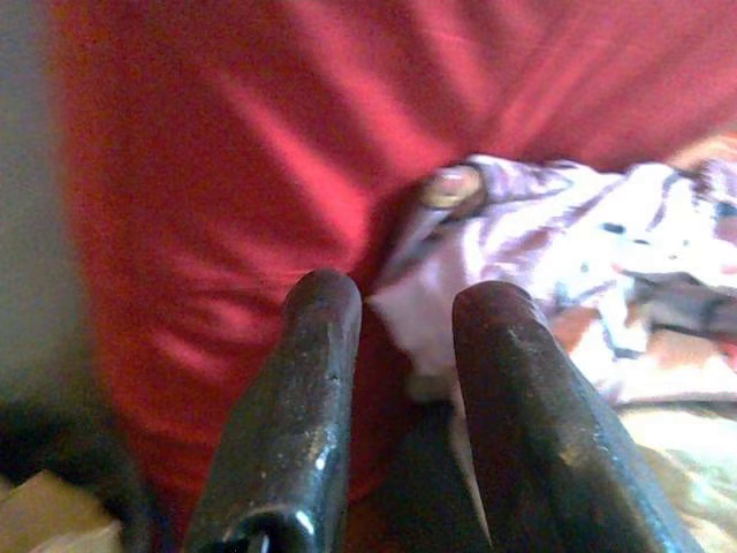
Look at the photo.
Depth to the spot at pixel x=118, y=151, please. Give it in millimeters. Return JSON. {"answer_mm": 265}
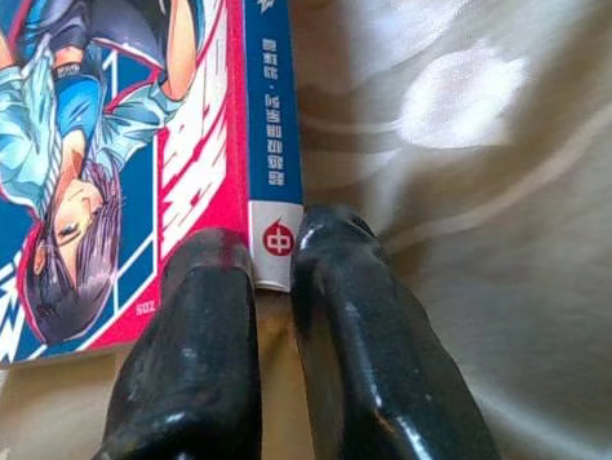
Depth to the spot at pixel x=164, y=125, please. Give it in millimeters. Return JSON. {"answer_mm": 144}
